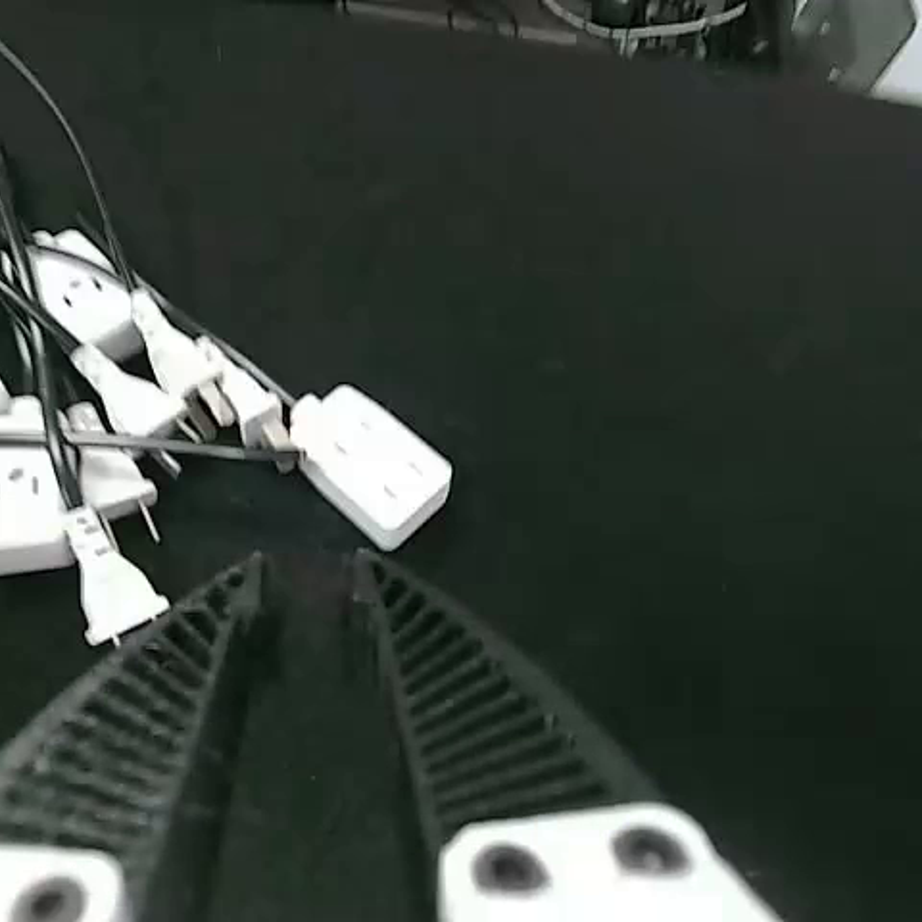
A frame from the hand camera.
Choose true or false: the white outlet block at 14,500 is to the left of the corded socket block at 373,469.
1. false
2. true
2
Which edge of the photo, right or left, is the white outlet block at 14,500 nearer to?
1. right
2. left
2
